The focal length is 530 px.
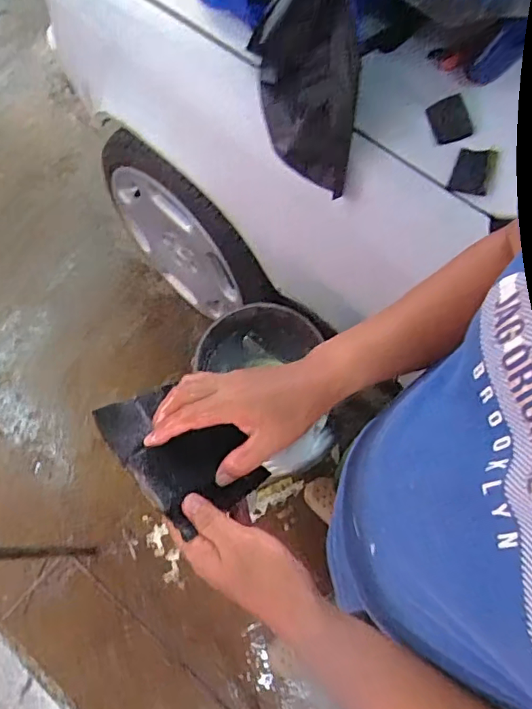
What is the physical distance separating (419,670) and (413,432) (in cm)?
17.5

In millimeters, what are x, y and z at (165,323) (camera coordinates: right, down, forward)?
(-302, -93, 1603)

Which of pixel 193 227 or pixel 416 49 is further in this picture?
pixel 193 227

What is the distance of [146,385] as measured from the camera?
1.59m

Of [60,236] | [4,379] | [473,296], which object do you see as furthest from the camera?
[60,236]

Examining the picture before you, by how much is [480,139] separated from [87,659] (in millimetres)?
1331

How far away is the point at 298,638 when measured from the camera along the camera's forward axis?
39.8 centimetres

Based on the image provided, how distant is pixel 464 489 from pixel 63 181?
172.3 cm

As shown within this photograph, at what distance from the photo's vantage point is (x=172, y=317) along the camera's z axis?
5.271 ft

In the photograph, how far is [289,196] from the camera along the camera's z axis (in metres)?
1.04

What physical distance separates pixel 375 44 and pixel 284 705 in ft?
4.71

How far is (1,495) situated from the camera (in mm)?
1479

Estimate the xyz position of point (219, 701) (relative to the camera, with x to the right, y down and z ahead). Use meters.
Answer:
(-0.109, 0.812, 1.243)

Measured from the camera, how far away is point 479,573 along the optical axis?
32.4 cm

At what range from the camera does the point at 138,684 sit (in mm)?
1247

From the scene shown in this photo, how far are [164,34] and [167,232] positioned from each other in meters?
0.47

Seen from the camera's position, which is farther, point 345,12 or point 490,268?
point 345,12

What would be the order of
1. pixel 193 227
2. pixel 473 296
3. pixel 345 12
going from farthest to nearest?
pixel 193 227 > pixel 345 12 > pixel 473 296

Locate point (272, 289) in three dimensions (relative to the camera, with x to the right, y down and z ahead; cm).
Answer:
(1.4, -14.2, 116.3)

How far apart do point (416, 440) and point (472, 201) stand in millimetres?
512

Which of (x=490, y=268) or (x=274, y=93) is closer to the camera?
(x=490, y=268)

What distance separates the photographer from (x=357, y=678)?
0.39 meters

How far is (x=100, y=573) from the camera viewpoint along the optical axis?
1307 millimetres
